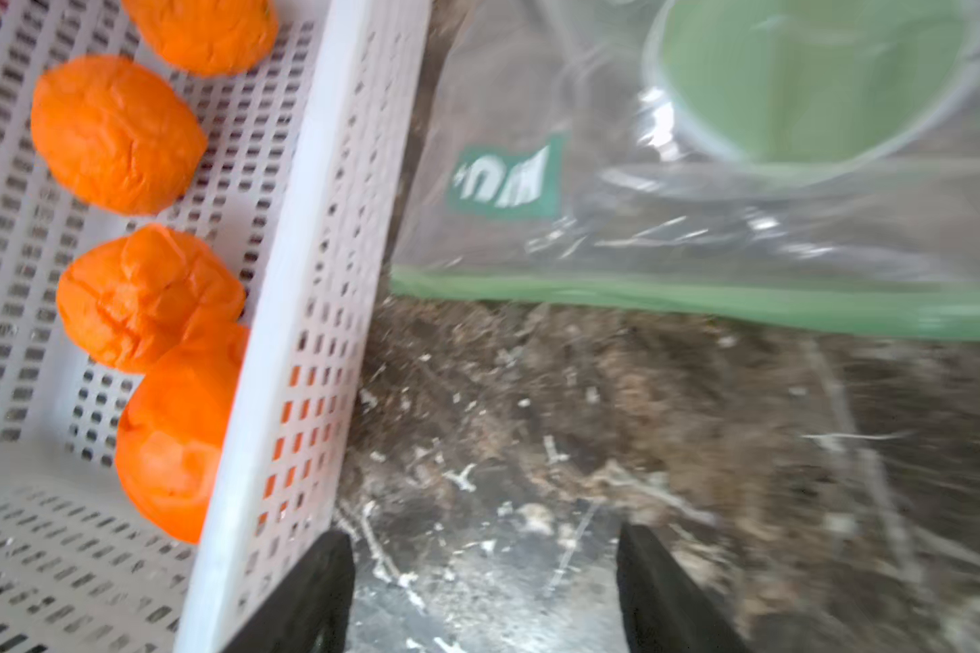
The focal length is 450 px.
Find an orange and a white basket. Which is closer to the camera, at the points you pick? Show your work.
Orange: at (118, 137), depth: about 22.1 cm
White basket: at (15, 590), depth: about 16.7 cm
Depths: 16.7 < 22.1
Closer to the camera: white basket
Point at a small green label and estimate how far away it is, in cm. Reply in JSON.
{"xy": [501, 185], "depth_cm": 16.6}
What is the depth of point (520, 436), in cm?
19.7
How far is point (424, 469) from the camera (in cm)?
20.5
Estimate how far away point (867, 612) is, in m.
0.154
